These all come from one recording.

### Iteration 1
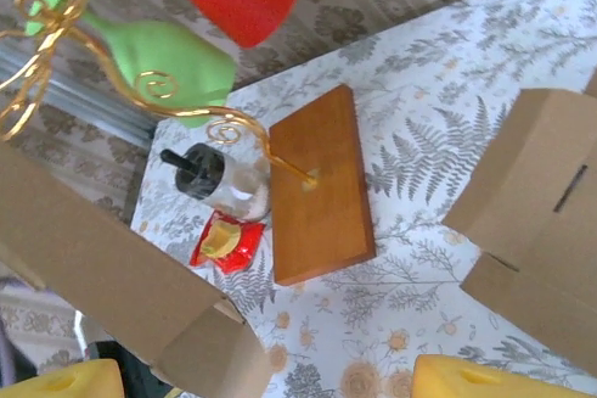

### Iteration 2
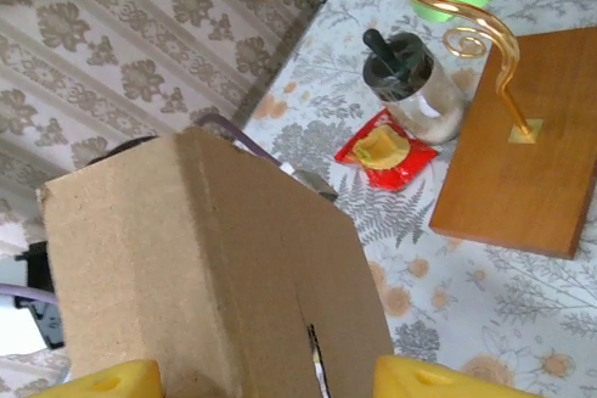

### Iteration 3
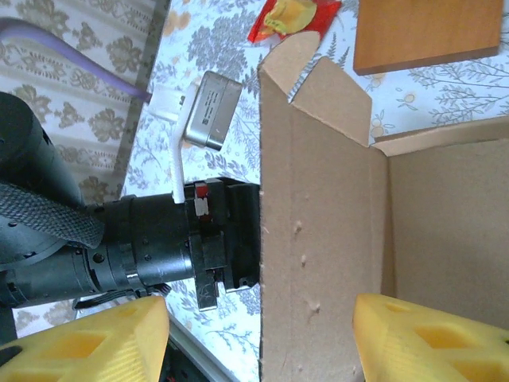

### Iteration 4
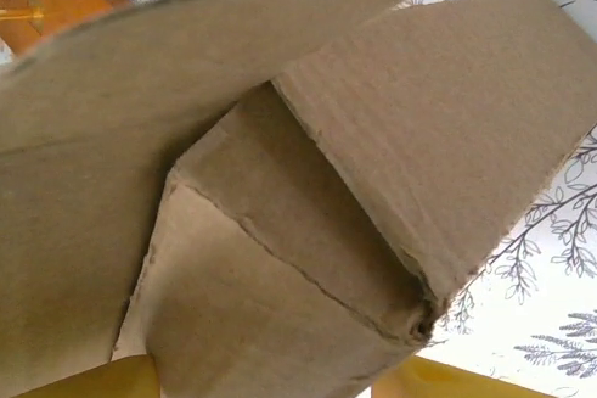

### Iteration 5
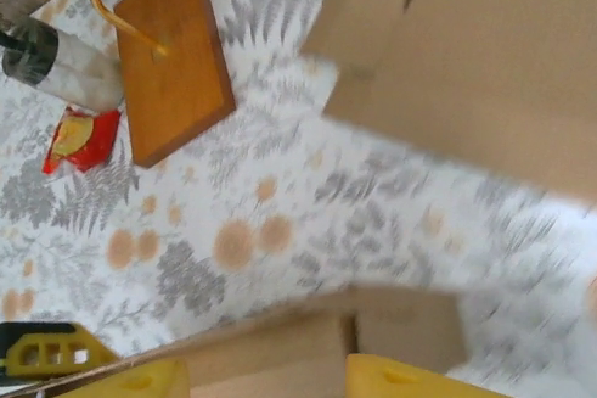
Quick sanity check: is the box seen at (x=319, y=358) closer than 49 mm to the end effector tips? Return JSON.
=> {"estimate": false}
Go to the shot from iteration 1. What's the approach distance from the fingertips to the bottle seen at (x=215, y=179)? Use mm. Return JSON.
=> {"estimate_mm": 422}
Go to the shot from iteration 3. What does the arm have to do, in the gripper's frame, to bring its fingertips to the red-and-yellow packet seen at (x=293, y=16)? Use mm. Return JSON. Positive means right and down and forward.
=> {"right_mm": 43, "down_mm": -103, "forward_mm": 328}
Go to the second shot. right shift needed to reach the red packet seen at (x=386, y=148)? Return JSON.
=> {"estimate": true}
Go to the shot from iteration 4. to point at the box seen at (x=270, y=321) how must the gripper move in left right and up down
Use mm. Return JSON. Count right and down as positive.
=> {"right_mm": 0, "down_mm": -26}
